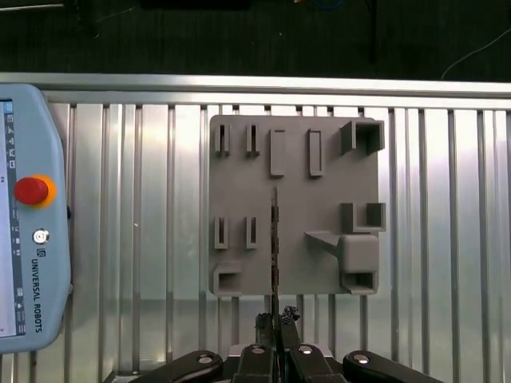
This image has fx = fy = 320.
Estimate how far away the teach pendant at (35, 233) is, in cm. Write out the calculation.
True span ≈ 28.9 cm
Endpoints: (35, 87), (35, 349)
Apparent span = 349 - 87 = 262 px
Depth = focal length · true span / apparent span = 320 · 28.9 / 262 = 35.3 cm
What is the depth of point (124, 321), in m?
0.38
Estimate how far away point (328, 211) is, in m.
0.39
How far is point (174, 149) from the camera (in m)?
0.39
